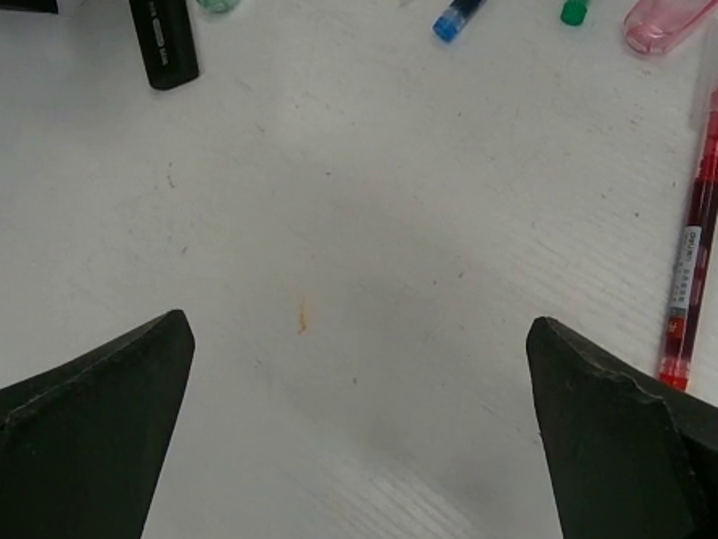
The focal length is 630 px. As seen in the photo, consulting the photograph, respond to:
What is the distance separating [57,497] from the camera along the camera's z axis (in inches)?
3.66

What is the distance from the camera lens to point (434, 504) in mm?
233

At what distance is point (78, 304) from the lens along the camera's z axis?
0.288 metres

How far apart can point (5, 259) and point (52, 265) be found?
27 millimetres

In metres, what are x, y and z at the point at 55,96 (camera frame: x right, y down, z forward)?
(-0.148, -0.085, 0.312)

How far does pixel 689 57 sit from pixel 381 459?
0.194 m

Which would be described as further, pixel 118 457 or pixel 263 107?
pixel 263 107

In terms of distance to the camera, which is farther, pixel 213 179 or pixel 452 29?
pixel 213 179

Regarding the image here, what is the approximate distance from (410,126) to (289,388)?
0.117 m

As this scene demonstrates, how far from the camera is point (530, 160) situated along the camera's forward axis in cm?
24.5

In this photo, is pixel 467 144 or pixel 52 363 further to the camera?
pixel 52 363

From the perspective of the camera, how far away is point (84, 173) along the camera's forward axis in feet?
0.983

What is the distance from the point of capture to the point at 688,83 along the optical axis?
23.3 cm

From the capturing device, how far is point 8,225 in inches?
12.06

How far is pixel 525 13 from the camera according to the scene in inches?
10.06

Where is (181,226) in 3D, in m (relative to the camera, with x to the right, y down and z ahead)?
(-0.078, -0.019, 0.281)

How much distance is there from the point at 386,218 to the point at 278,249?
48 millimetres
